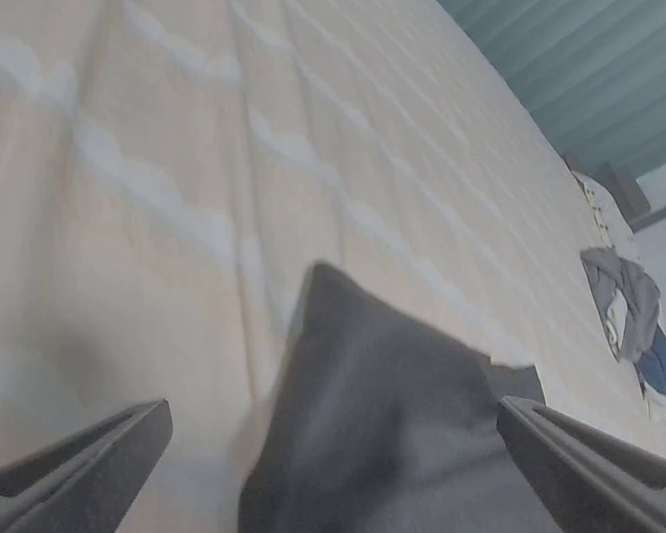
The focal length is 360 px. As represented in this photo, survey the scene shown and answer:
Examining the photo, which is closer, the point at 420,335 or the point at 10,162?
the point at 10,162

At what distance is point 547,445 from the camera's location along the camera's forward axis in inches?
2.76

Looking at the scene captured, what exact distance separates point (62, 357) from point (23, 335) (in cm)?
1.2

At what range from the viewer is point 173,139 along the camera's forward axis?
0.125 meters

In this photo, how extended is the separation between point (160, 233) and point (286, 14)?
0.208m

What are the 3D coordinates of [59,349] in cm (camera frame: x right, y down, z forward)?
(-7.2, 2.3, 7.9)

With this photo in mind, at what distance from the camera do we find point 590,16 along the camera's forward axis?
39.90 inches

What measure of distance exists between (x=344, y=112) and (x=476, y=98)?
1.437 feet

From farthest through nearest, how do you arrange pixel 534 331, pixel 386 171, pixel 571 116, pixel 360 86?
1. pixel 571 116
2. pixel 534 331
3. pixel 360 86
4. pixel 386 171

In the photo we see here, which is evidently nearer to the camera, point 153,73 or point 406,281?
point 153,73

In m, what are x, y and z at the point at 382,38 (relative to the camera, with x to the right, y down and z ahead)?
(0.056, -0.250, 0.344)

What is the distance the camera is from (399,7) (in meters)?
0.484

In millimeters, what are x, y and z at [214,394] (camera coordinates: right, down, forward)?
(-36, 40, 104)

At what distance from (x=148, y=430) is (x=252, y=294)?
5.9 cm

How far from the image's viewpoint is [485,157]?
0.411 metres

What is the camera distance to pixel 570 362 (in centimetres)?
35.6

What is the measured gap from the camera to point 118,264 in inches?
3.85

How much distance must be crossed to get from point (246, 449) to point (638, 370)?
3.440 ft

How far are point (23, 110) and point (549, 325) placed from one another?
0.434 metres

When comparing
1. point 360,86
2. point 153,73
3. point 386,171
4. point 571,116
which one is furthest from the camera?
point 571,116

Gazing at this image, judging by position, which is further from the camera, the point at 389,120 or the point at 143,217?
the point at 389,120

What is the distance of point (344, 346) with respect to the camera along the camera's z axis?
0.125 metres

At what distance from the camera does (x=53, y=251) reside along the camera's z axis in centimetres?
8.5
